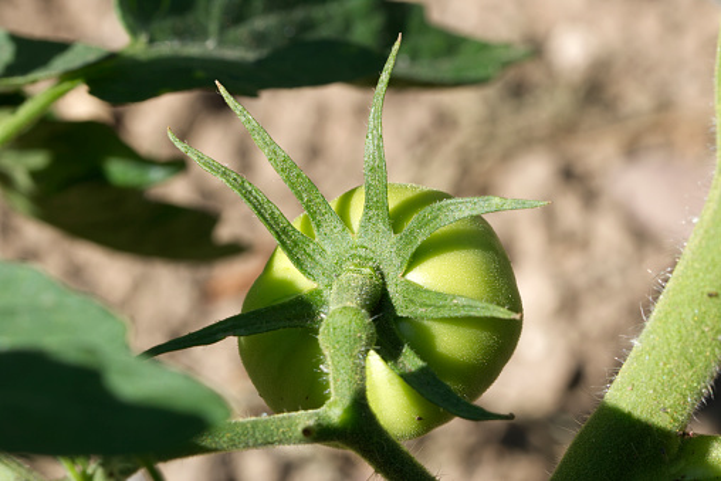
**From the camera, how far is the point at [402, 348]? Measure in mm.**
The point at [402, 348] is at a depth of 163 mm.

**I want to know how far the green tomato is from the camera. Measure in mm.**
The green tomato is at a depth of 165 mm.

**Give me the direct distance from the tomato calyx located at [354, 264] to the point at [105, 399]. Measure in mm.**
Measured point to point, the tomato calyx located at [354, 264] and the point at [105, 399] are 52 mm apart.

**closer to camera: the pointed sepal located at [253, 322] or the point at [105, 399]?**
Out of the pointed sepal located at [253, 322] and the point at [105, 399], closest to the camera is the point at [105, 399].

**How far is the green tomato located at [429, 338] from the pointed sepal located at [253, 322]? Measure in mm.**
The direct distance between the green tomato located at [429, 338] and the pointed sepal located at [253, 322] works out to 21 mm.

